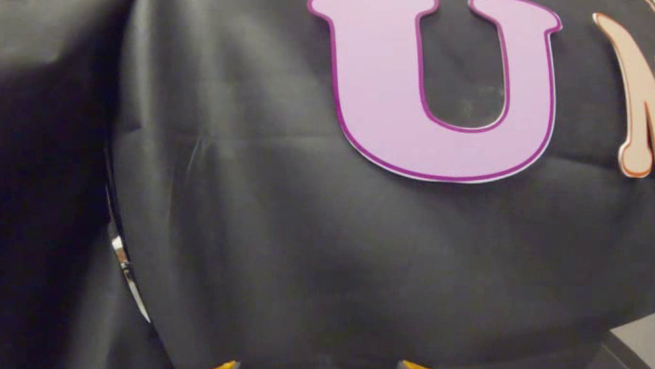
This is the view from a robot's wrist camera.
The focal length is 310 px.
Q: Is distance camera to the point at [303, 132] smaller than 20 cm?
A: no
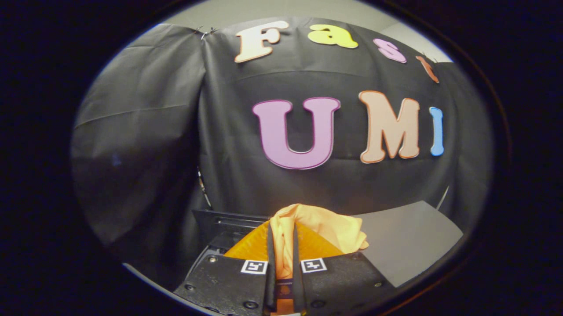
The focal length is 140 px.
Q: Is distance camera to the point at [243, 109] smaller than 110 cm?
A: yes
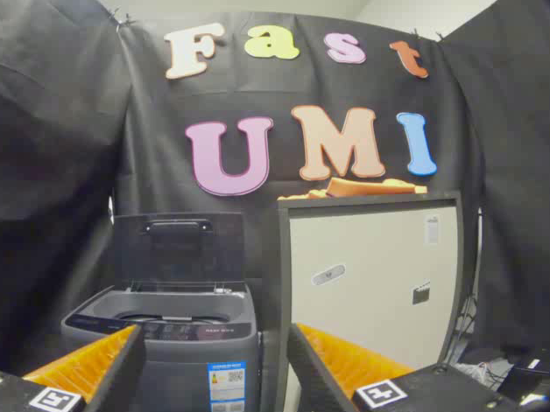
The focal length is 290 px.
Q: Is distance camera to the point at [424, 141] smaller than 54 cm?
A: no
